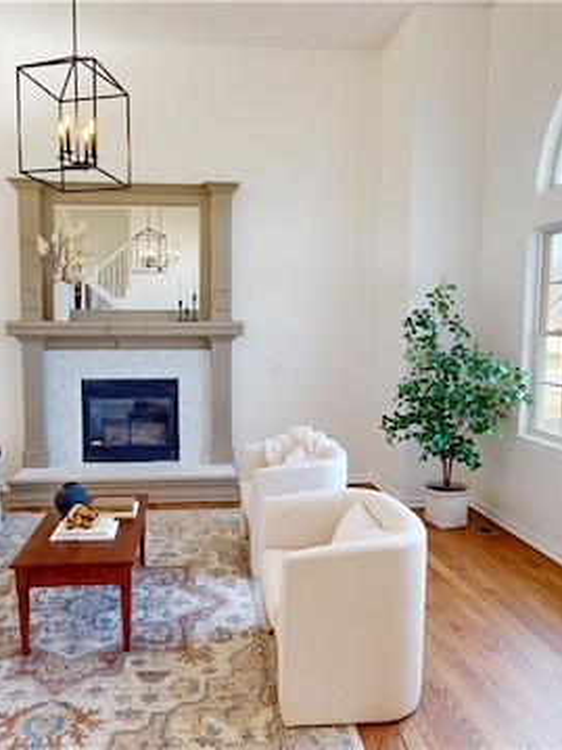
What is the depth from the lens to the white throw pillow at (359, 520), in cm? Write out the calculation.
Edges: (331, 539), (388, 531)
Real span across the line of sight: about 25.2 cm
Span in pixels = sqrt((388 - 331)^2 + (539 - 531)^2) = 58 px
Focal length: about 550 px
Depth = focal length * real span / span in pixels = 550 * 25.2 / 58 = 239.0 cm
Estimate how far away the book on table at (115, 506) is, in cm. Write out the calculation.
Edges: (90, 506), (140, 506)
Real span across the line of sight: about 29.4 cm
Span in pixels = 140 - 90 = 50 px
Depth = focal length * real span / span in pixels = 550 * 29.4 / 50 = 323.4 cm
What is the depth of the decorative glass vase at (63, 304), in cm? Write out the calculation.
Edges: (63, 281), (63, 322)
Real span across the line of sight: about 37.0 cm
Span in pixels = 322 - 281 = 41 px
Depth = focal length * real span / span in pixels = 550 * 37.0 / 41 = 496.3 cm
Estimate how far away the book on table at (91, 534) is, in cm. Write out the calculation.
Edges: (52, 531), (119, 527)
Real span across the line of sight: about 33.5 cm
Span in pixels = sqrt((119 - 52)^2 + (531 - 527)^2) = 67 px
Depth = focal length * real span / span in pixels = 550 * 33.5 / 67 = 275.0 cm
